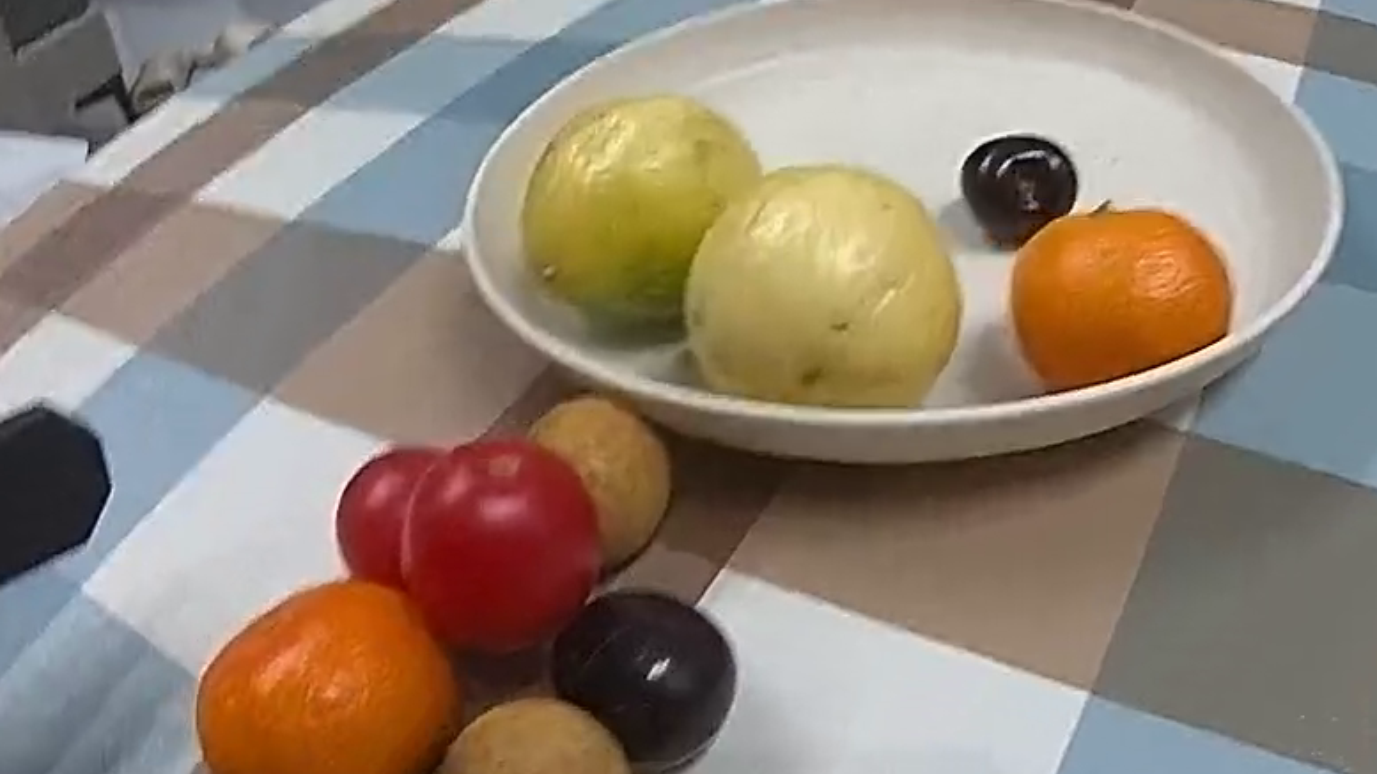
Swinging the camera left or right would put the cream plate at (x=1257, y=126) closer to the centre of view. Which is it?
Right
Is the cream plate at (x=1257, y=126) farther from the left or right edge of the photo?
Left
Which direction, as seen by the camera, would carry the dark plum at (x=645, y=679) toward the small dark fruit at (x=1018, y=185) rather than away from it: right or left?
Right
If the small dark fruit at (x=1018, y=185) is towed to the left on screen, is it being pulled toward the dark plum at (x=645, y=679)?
Yes
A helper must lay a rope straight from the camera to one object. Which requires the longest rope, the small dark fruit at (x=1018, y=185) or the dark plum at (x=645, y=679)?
The small dark fruit
